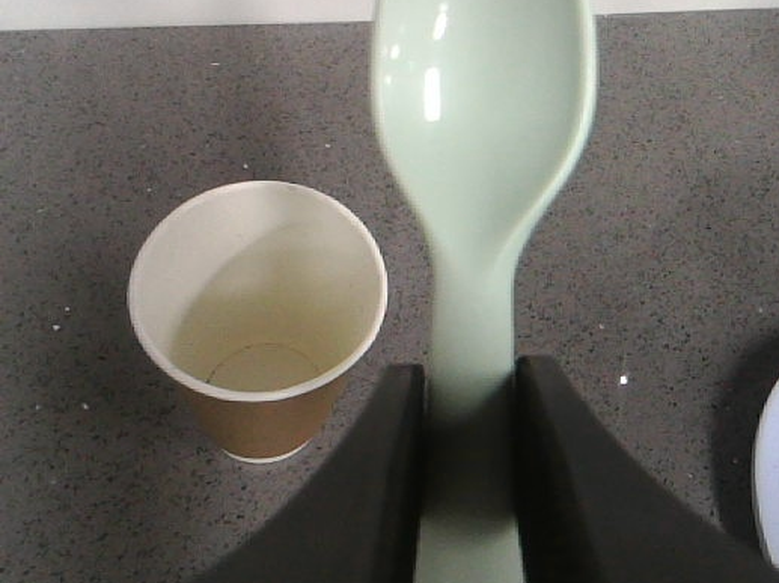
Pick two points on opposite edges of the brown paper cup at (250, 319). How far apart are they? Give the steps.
Physical size ≈ 8.4 cm
Endpoints: (174, 379), (366, 229)
Apparent size = sqrt((366 - 174)^2 + (379 - 229)^2) = 244 px
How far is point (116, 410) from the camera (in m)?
0.345
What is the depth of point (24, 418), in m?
0.335
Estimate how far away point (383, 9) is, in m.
0.124
